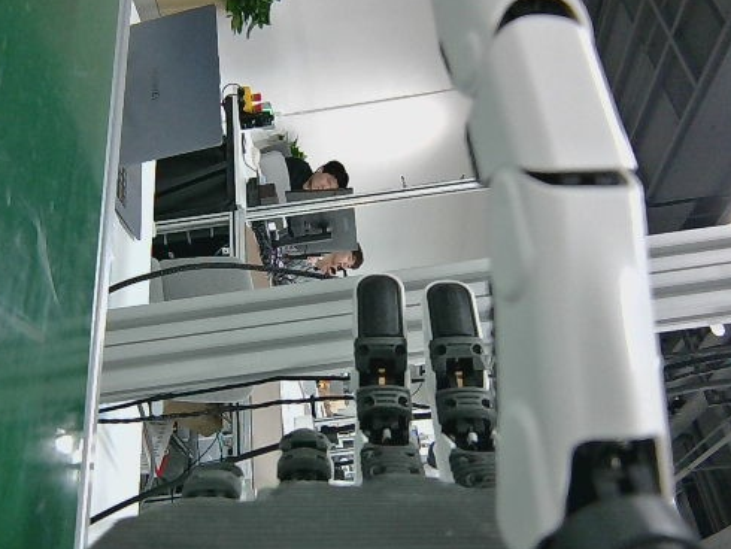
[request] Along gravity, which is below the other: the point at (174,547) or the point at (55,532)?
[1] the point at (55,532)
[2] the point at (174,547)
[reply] [1]
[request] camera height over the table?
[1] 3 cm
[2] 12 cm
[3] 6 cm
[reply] [2]
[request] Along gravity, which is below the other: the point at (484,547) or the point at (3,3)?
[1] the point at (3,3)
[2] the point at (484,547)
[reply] [1]
